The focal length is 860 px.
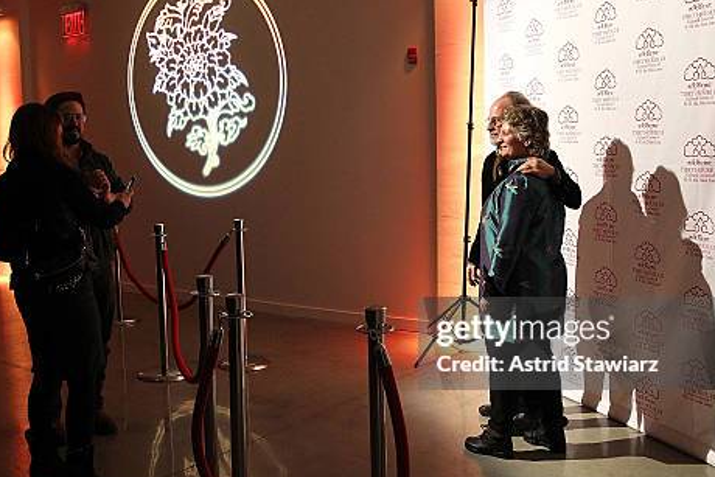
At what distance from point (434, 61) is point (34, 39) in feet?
16.2

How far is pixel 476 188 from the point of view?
537 cm

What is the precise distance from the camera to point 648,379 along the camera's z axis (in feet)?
12.8

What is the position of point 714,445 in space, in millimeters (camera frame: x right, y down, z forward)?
(1459, 846, 3547)

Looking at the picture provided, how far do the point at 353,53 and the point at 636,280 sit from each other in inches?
119

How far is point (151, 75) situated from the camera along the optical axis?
24.9ft

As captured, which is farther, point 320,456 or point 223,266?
point 223,266

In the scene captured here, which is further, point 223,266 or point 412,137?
point 223,266

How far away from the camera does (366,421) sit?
424cm

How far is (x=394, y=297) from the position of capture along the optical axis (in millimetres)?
6120

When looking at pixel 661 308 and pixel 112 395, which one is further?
pixel 112 395

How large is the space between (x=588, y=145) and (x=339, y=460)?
1912mm

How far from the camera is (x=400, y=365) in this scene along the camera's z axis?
5.23 meters

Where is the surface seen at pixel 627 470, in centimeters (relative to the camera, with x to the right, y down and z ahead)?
(112, 96, 359)

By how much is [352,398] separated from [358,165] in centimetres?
215

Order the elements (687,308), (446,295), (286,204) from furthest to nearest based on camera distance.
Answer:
(286,204) → (446,295) → (687,308)

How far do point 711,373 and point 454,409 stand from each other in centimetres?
135

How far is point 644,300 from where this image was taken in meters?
3.86

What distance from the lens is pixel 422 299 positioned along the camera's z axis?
5.97 meters

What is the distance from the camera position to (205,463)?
277 cm

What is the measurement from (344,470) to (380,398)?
1105 mm

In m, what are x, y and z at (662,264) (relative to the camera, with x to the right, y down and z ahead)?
(1.32, 0.11, 3.74)

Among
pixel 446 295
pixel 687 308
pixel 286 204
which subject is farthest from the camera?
pixel 286 204
